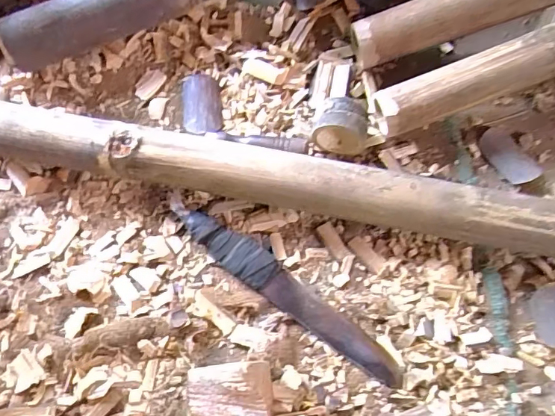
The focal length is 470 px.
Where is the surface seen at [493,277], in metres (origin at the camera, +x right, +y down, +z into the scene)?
(0.215, 0.069, 0.469)

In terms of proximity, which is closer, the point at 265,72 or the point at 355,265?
the point at 355,265

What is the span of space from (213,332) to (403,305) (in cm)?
18.9

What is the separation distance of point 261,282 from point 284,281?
23 mm

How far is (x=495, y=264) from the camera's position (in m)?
0.474

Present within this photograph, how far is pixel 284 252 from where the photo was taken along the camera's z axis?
0.480 m

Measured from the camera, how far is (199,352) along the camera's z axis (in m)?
0.460

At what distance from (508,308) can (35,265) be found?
47.6 centimetres

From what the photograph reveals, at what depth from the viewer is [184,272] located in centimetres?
47.9

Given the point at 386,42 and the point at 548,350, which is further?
the point at 386,42

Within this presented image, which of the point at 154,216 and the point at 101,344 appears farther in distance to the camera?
the point at 154,216

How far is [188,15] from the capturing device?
55.8 centimetres

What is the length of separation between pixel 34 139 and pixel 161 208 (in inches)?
5.40

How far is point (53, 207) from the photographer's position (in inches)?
19.55

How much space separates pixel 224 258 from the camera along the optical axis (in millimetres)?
467

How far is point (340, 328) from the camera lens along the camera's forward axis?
0.456 meters

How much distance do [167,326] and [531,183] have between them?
400 mm

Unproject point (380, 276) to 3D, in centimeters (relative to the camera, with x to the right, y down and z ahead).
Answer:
(10.4, 6.9, 47.3)

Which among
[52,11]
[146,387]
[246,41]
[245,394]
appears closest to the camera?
[245,394]

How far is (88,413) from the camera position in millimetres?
436

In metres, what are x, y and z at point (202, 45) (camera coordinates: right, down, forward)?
(-0.088, -0.189, 0.549)

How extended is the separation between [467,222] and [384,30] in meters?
0.221

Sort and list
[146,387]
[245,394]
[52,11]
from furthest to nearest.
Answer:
[52,11] > [146,387] > [245,394]
